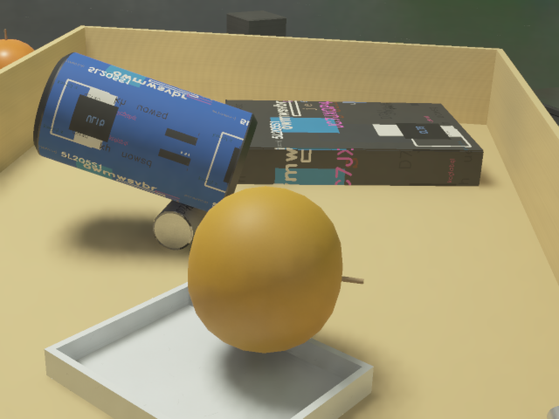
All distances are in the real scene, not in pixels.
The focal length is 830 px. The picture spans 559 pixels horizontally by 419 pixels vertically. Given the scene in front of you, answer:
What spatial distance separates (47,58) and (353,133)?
0.885 ft

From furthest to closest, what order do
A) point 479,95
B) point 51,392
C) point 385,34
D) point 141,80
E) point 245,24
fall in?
point 385,34 → point 245,24 → point 479,95 → point 141,80 → point 51,392

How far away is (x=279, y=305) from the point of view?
346 millimetres

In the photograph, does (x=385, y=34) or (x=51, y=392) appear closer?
(x=51, y=392)

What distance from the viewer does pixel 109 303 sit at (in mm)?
447

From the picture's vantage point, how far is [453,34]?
1.237 m

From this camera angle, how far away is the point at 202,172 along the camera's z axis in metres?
0.478

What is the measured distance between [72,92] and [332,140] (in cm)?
22.5

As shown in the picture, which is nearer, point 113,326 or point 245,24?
point 113,326

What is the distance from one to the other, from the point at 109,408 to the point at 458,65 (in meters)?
0.527

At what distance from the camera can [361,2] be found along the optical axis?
4.930 feet

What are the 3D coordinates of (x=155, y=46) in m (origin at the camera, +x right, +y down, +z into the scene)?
(-0.119, -0.156, 0.793)

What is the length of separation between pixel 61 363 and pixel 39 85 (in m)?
0.377

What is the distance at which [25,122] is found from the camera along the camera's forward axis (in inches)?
26.23

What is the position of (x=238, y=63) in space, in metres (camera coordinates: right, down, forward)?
(-0.039, -0.140, 0.790)

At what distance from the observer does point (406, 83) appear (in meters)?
0.781

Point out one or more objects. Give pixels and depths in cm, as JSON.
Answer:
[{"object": "tray", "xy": [200, 370], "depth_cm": 38.6}, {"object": "book", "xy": [358, 145], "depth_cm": 62.3}, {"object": "can", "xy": [141, 132], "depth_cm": 47.3}, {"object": "battery", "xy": [177, 225], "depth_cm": 50.4}]

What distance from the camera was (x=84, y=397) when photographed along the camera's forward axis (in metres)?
0.366
